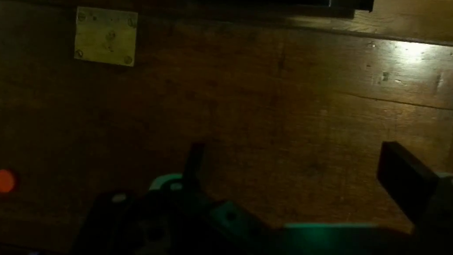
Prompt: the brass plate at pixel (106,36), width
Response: About 0.079 meters across.

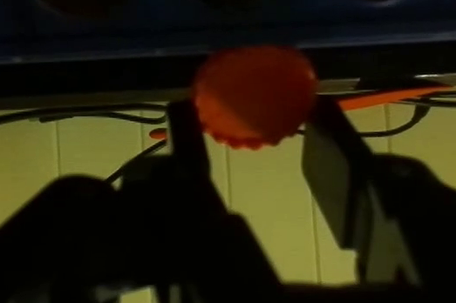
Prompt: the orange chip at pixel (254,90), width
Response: About 0.031 meters across.

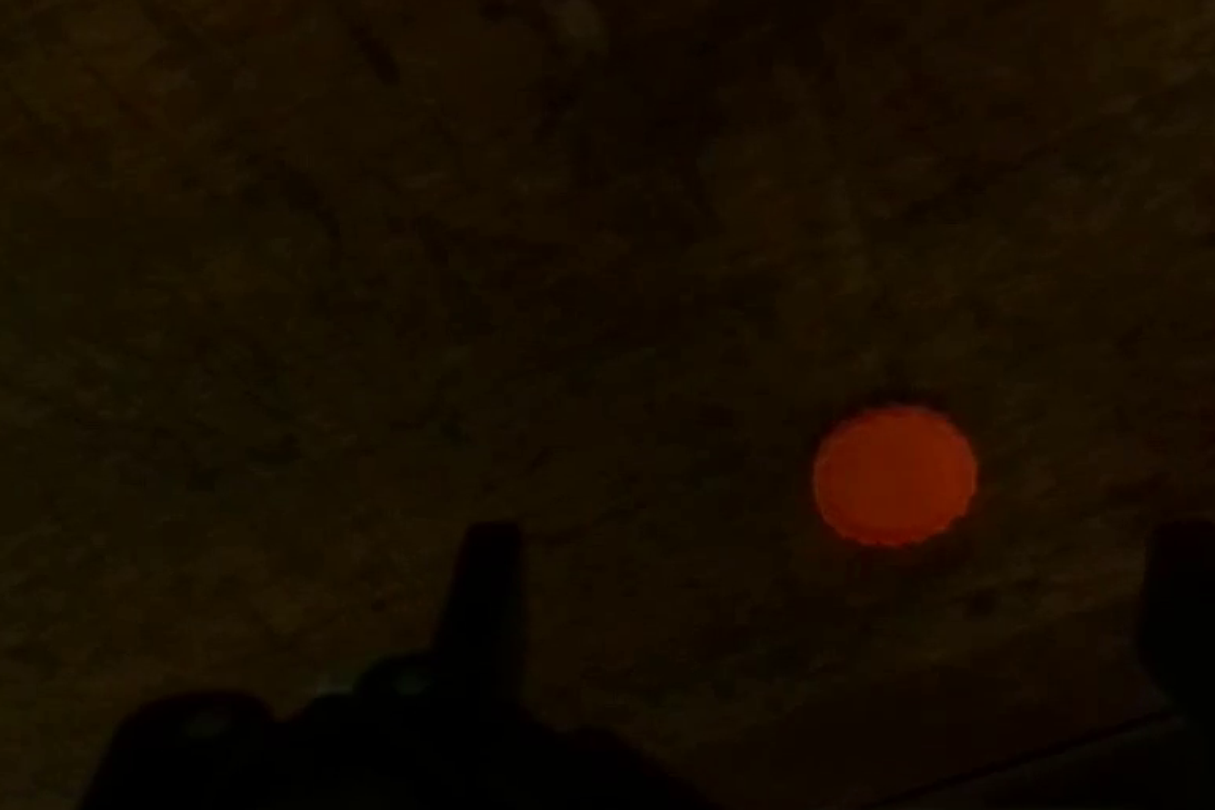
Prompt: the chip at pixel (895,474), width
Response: About 0.032 meters across.

